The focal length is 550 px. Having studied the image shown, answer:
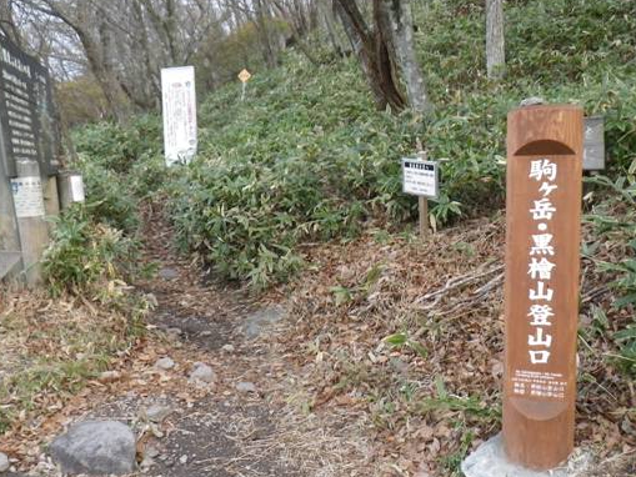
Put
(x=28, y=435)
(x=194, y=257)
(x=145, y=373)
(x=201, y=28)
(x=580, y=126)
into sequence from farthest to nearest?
(x=201, y=28) > (x=194, y=257) > (x=145, y=373) > (x=28, y=435) > (x=580, y=126)

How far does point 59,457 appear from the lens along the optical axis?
3.07 metres

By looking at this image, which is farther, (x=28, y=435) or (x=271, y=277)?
(x=271, y=277)

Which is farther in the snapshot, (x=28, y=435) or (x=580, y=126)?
(x=28, y=435)

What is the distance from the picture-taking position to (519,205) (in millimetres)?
2472

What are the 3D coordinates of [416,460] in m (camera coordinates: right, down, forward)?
(0.53, 1.19, 2.97)

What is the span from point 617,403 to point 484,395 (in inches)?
26.3

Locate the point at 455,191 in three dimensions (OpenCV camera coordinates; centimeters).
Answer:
(125, -43, 504)

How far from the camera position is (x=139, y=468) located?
10.1ft

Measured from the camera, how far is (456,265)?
436cm

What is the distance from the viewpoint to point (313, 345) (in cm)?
431

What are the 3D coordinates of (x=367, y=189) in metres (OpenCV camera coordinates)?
(0.52, -0.51, 5.75)

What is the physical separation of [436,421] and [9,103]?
3.76m

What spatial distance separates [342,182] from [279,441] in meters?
3.15

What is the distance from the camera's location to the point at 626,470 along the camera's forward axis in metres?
2.47

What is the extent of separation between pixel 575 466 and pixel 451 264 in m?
2.05

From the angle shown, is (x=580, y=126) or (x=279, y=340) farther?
(x=279, y=340)

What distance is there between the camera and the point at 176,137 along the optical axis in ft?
34.5

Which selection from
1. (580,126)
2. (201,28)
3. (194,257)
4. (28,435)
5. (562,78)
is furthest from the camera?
(201,28)

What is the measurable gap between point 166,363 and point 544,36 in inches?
341

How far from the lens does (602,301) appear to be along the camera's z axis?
10.7ft

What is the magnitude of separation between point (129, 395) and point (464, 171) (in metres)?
3.31

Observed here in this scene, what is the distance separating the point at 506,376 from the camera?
2.59 meters
